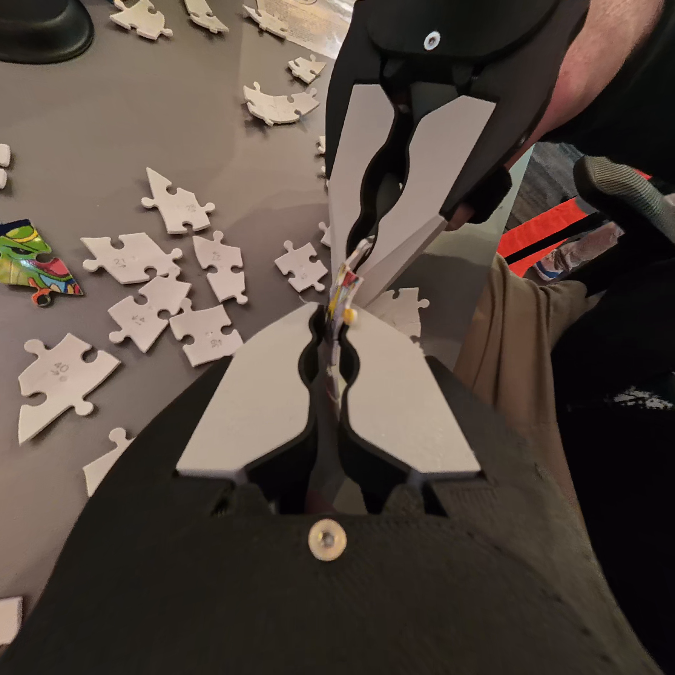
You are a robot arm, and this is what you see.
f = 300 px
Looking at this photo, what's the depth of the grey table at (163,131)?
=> Roughly 0.180 meters
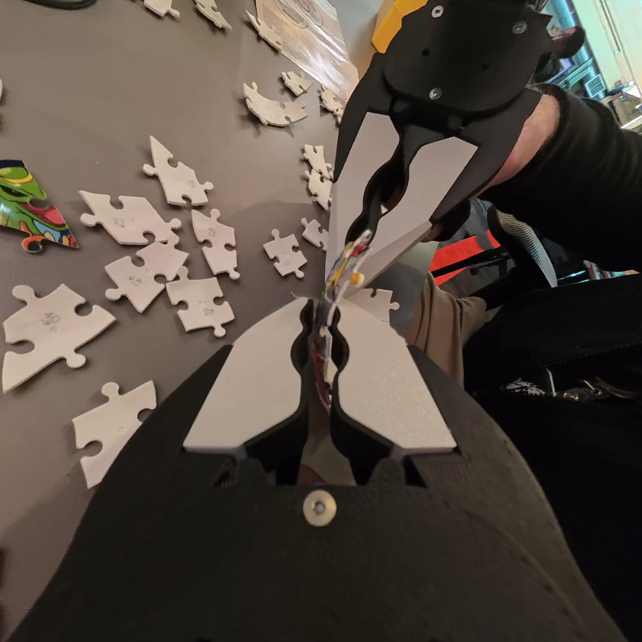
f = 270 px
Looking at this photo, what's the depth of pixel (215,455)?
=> Roughly 0.062 meters
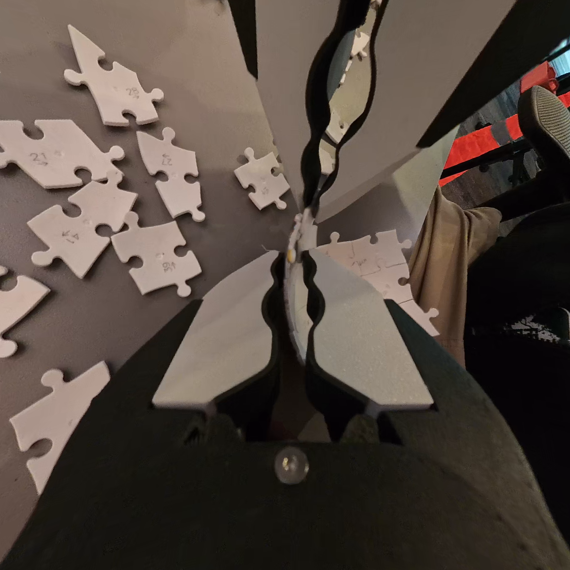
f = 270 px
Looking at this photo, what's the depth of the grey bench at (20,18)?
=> Roughly 0.108 meters
